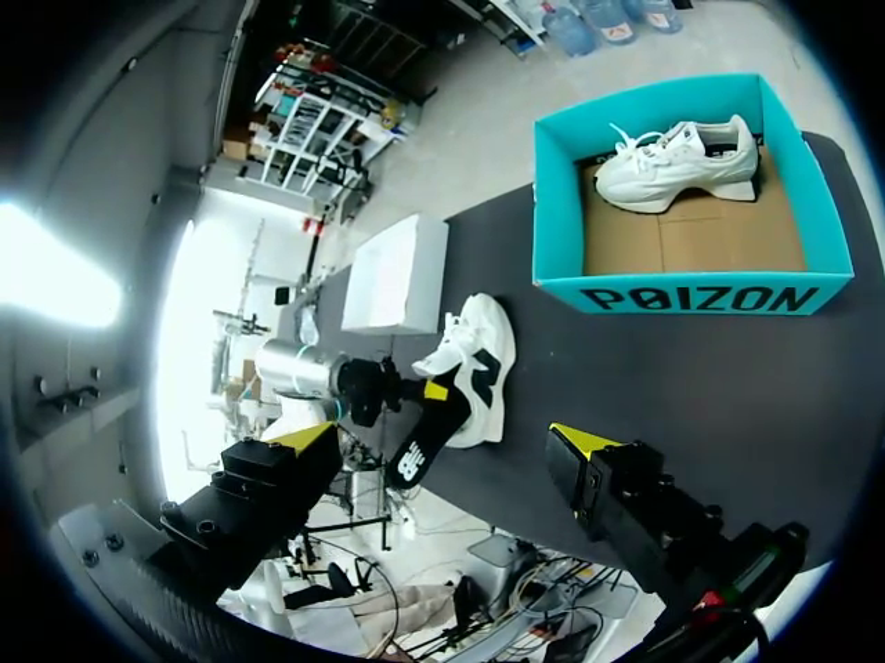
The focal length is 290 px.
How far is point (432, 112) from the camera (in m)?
2.655
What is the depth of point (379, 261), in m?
0.988
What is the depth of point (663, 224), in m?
0.337
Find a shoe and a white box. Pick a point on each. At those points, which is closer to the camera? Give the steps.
Shoe: pixel (477, 344), depth: about 51.1 cm
White box: pixel (394, 289), depth: about 88.2 cm
Compare the depths: 51.1 < 88.2
Closer: shoe
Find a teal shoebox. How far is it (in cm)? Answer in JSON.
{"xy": [656, 261], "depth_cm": 34.5}
